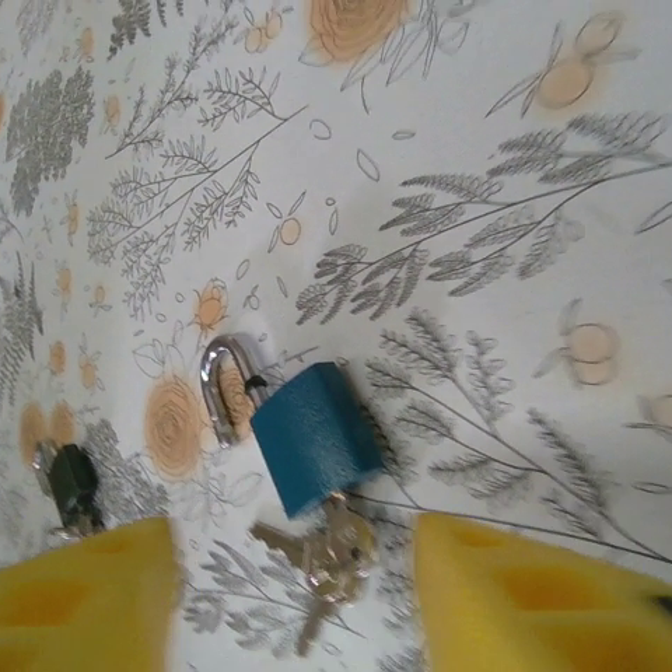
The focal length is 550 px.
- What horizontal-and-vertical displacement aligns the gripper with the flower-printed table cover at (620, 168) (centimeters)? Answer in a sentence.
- Getting the TCP in line with the flower-printed table cover at (620, 168) takes 7.1 centimetres right and 5.5 centimetres up.
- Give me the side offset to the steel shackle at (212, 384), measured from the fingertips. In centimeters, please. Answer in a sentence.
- Lining my fingers up with the steel shackle at (212, 384) takes a sideways move of 2.9 centimetres left.
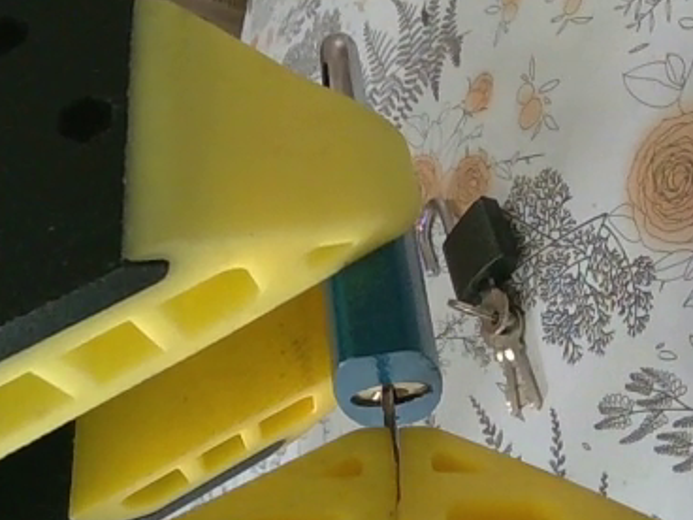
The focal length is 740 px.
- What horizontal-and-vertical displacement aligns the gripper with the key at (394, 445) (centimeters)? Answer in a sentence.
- Getting the TCP in line with the key at (394, 445) takes 0.0 centimetres left and 1.0 centimetres up.
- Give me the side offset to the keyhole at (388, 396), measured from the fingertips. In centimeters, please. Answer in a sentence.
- Lining my fingers up with the keyhole at (388, 396) takes a sideways move of 0.1 centimetres left.
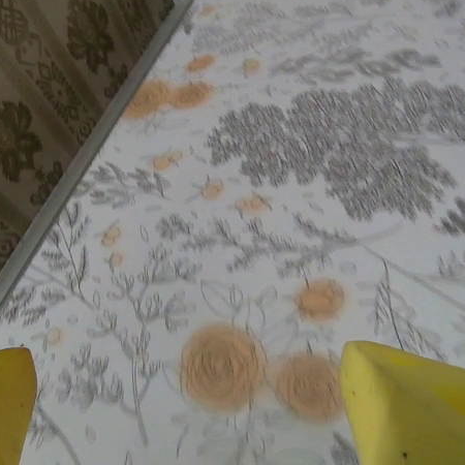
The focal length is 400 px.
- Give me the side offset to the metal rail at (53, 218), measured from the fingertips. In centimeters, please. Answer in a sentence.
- Lining my fingers up with the metal rail at (53, 218) takes a sideways move of 9.7 centimetres left.
